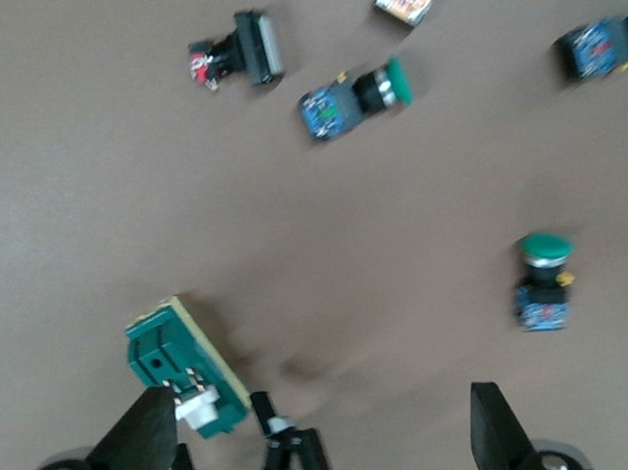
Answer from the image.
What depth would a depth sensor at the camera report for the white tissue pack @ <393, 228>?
There isn't a white tissue pack in this view.
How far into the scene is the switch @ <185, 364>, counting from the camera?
~41.0cm
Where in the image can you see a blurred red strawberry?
No blurred red strawberry in view, so I can't say.
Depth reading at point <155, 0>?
~36.5cm
